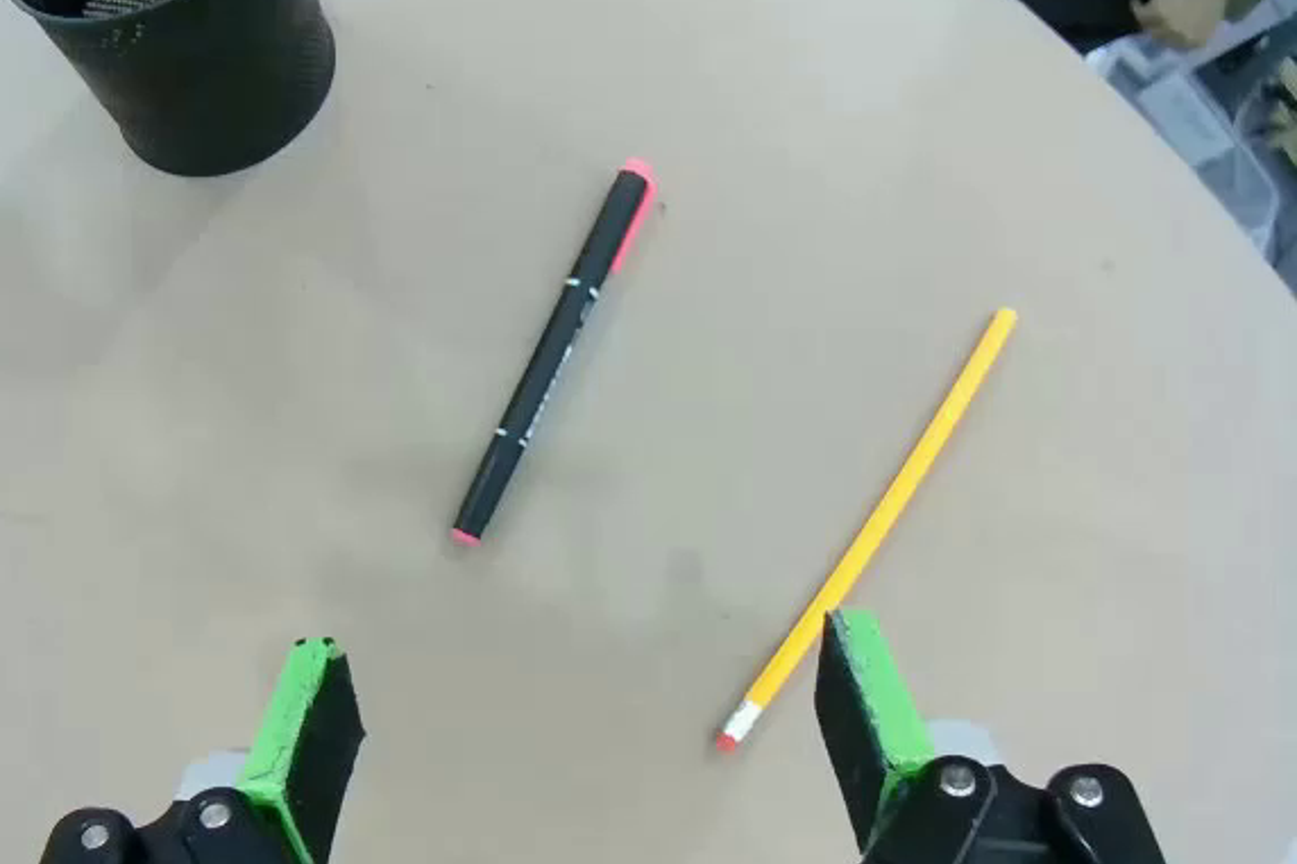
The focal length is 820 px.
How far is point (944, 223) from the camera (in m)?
0.276
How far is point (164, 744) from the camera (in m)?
0.225
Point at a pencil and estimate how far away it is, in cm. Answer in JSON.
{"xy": [896, 506], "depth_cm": 26.0}
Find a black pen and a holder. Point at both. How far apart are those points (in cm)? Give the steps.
Black pen: pixel (552, 357), depth ≈ 24.4 cm
Holder: pixel (173, 21), depth ≈ 15.9 cm
Offset across the image ≈ 11.5 cm
Depth offset = 24.4 − 15.9 = 8.5 cm
Total distance = √(offset across the image² + depth offset²) = √(11.5² + 8.5²) = 14.3 cm
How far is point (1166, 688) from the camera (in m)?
0.276
